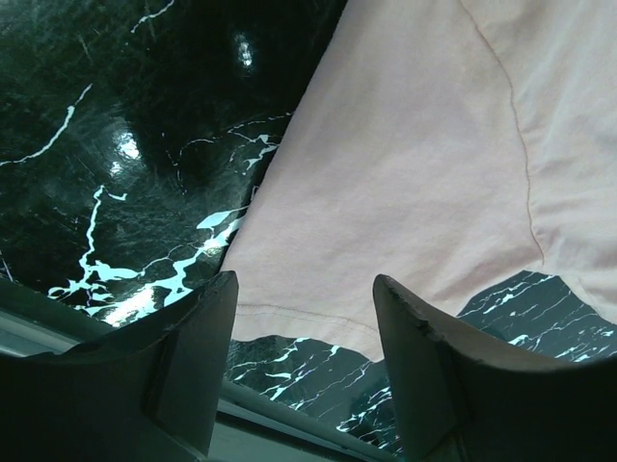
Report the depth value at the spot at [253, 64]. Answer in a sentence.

The distance from the camera to the spot at [253, 64] is 13.3 centimeters.

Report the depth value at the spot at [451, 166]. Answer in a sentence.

The distance from the camera to the spot at [451, 166] is 18.5 centimeters.

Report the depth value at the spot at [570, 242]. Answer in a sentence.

The distance from the camera to the spot at [570, 242] is 25.3 centimeters.

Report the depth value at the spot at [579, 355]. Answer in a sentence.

The distance from the camera to the spot at [579, 355] is 43.1 centimeters.

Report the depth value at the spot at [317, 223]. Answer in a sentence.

The distance from the camera to the spot at [317, 223] is 18.6 centimeters.

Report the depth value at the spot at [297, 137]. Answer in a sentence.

The distance from the camera to the spot at [297, 137] is 15.2 centimeters.

